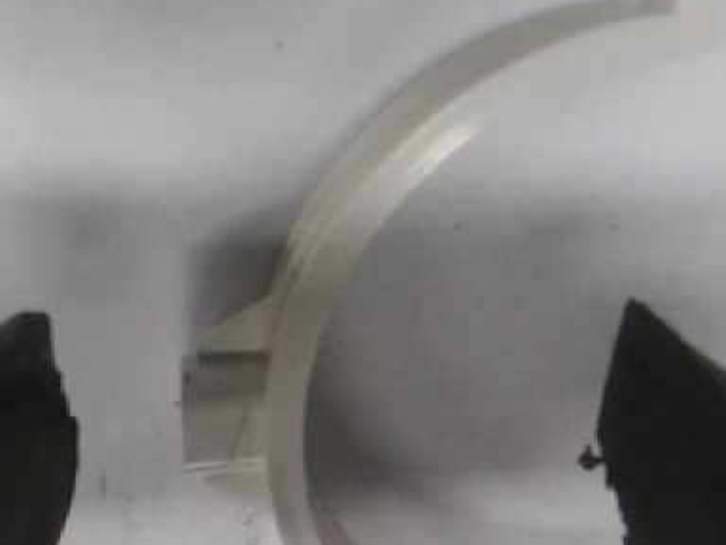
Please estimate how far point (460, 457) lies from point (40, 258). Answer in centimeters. 7.6 cm
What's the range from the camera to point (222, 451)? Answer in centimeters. 14.0 cm
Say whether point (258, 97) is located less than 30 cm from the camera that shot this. yes
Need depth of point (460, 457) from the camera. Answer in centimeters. 16.1 cm
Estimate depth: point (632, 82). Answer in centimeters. 14.5 cm
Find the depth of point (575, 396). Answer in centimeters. 16.2 cm
